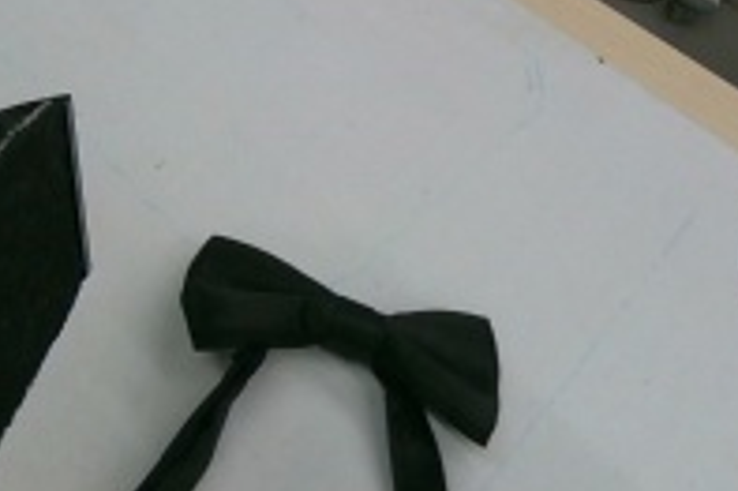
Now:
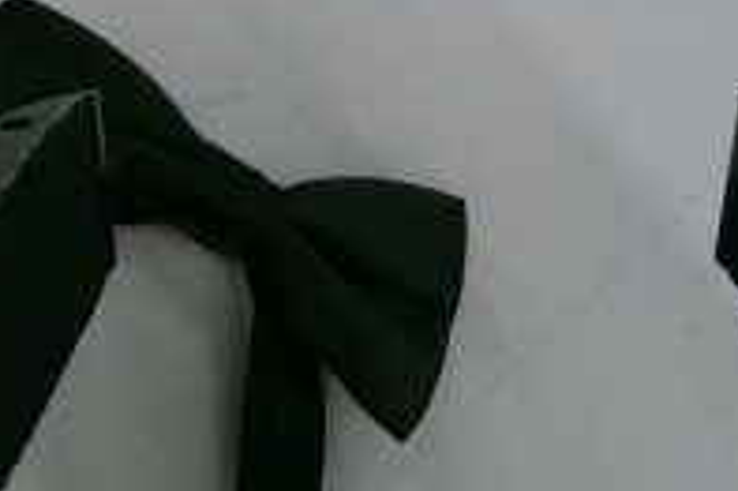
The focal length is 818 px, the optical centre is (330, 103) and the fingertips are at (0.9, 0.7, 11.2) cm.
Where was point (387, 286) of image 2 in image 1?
[456, 366]
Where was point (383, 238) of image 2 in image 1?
[447, 340]
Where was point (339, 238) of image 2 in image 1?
[423, 341]
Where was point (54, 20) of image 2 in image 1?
[245, 241]
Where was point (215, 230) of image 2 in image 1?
[355, 344]
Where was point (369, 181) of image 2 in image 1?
[432, 312]
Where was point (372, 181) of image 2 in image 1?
[434, 312]
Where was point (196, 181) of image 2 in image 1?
[341, 315]
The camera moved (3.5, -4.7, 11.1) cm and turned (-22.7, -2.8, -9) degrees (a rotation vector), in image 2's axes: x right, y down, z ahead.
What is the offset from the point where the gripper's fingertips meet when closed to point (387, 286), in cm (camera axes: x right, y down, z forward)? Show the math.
Same point in image 1: (456, 366)
Lens distortion: small
Without the rotation = (456, 366) rotated by (22.7, 2.8, 9) degrees = (474, 54)
Parallax in y = 54 − 286 = -232 px
Pixels from centre = 54 − 103 = -49 px
Depth = (focal length × move down − pixels from centre × move ahead) / parallax = (818 × (-4.7) − (-49) × 11.1) / (-232) = (-3844.6 − (-543.9)) / (-232) = -3300.7 / (-232) = 14.2 cm
Right of the camera = (x − centre x) × depth / focal length = (387 − 330) × 14.2 / 818 = 1.0 cm
Down from the camera = (y − centre y) × depth / focal length = (286 − 103) × 14.2 / 818 = 3.2 cm
Offset = (right, down, depth) − fingertips = (1.0, 3.2, 14.2) − (0.9, 0.7, 11.2) = (0.1, 2.5, 3.0) cm
If I closed now, would that point be between the fingertips? no
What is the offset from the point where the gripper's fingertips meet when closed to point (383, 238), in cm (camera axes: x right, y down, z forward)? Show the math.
Same point in image 1: (447, 340)
Lens distortion: small
Without the rotation = (447, 340) rotated by (22.7, 2.8, 9) degrees = (471, 29)
Parallax in y = 29 − 238 = -209 px
Pixels from centre = 29 − 103 = -74 px
Depth = (focal length × move down − pixels from centre × move ahead) / parallax = (818 × (-4.7) − (-74) × 11.1) / (-209) = (-3844.6 − (-821.4)) / (-209) = -3023.2 / (-209) = 14.5 cm
Right of the camera = (x − centre x) × depth / focal length = (383 − 330) × 14.5 / 818 = 0.9 cm
Down from the camera = (y − centre y) × depth / focal length = (238 − 103) × 14.5 / 818 = 2.4 cm
Offset = (right, down, depth) − fingertips = (0.9, 2.4, 14.5) − (0.9, 0.7, 11.2) = (0.0, 1.7, 3.3) cm
If I closed now, would that point be between the fingertips? no
